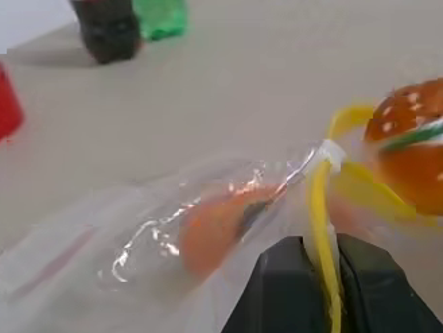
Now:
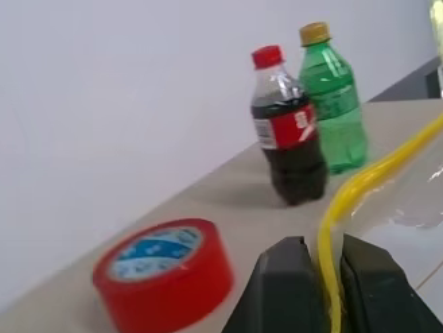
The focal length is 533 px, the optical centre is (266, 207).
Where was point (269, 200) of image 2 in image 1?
[82, 60]
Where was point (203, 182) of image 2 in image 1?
[22, 46]
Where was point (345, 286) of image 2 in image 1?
on the gripper
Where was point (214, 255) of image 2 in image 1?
out of view
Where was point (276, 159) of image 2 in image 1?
[84, 14]
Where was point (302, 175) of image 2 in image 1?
[112, 35]
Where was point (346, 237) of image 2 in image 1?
on the gripper
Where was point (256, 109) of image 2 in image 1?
out of view
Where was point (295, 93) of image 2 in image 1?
out of view
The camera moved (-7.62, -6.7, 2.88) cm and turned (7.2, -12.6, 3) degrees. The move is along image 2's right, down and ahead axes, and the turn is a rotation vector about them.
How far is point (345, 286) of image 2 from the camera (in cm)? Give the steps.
Same point in image 1: it moves with the camera, so can't triangulate
Estimated depth ≈ 7.8 cm
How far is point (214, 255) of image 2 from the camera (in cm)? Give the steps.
Same point in image 1: out of view, so can't triangulate
Estimated depth ≈ 43.1 cm
